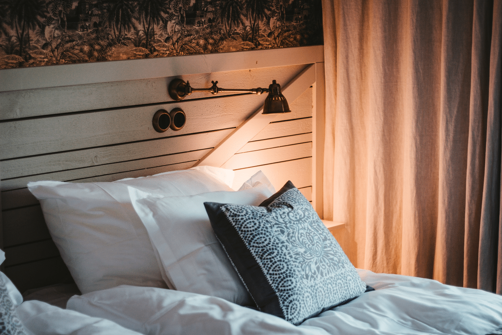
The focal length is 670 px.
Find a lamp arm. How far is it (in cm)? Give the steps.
Pixel: (213, 90)
Edges: (168, 88), (268, 90)
Size in pixels = √((268 − 168)² + (90 − 88)²) = 100 px
Real size ≈ 38.7 cm
Distance from the camera = focal length × real size ÷ size in pixels = 670 × 38.7 ÷ 100 = 259.3 cm
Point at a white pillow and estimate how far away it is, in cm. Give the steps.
Pixel: (113, 224)
Edges: (57, 246), (232, 179)
Size in pixels = √((232 − 57)² + (246 − 179)²) = 187 px
Real size ≈ 62.6 cm
Distance from the camera = focal length × real size ÷ size in pixels = 670 × 62.6 ÷ 187 = 224.3 cm
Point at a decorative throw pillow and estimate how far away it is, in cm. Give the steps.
Pixel: (285, 255)
Edges: (206, 202), (344, 302)
Size in pixels = √((344 − 206)² + (302 − 202)²) = 170 px
Real size ≈ 51.2 cm
Distance from the camera = focal length × real size ÷ size in pixels = 670 × 51.2 ÷ 170 = 201.8 cm
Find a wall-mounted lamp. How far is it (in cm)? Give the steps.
Pixel: (268, 107)
Edges: (168, 87), (287, 102)
Size in pixels = √((287 − 168)² + (102 − 87)²) = 120 px
Real size ≈ 46.4 cm
Distance from the camera = focal length × real size ÷ size in pixels = 670 × 46.4 ÷ 120 = 259.1 cm
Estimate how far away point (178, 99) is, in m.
2.635
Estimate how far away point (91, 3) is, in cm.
245.6
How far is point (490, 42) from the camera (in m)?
2.448
